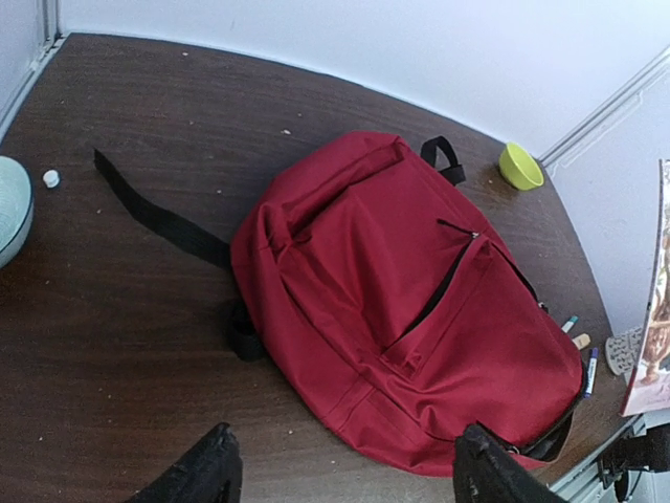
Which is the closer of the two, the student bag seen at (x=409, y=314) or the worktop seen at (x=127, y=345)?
The nearer to the camera, of the student bag seen at (x=409, y=314) and the worktop seen at (x=127, y=345), is the worktop.
